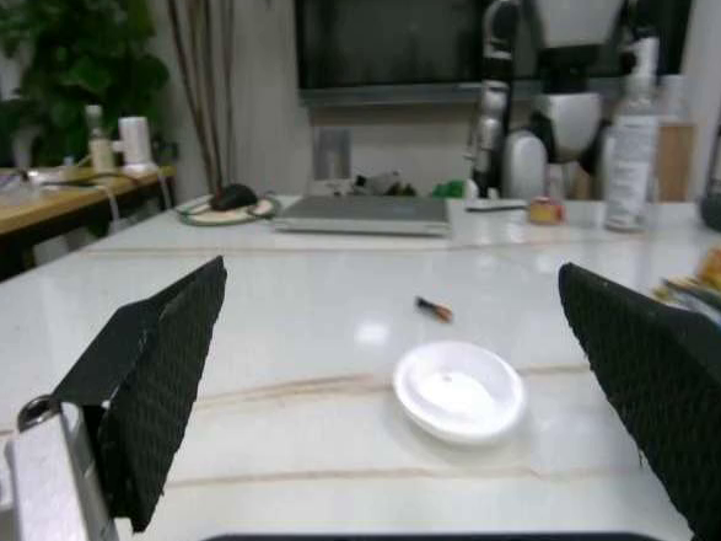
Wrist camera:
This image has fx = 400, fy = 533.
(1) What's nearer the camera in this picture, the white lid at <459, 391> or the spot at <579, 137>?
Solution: The white lid at <459, 391>
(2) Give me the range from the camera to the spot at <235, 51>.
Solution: 252 centimetres
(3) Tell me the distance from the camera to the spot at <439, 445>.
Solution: 29 centimetres
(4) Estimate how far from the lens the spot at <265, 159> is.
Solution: 264 centimetres
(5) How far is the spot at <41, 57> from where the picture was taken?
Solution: 212 centimetres
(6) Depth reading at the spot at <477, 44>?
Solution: 211 centimetres
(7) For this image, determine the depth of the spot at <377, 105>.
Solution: 241 centimetres
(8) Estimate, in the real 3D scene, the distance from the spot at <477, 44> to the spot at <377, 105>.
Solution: 61 centimetres
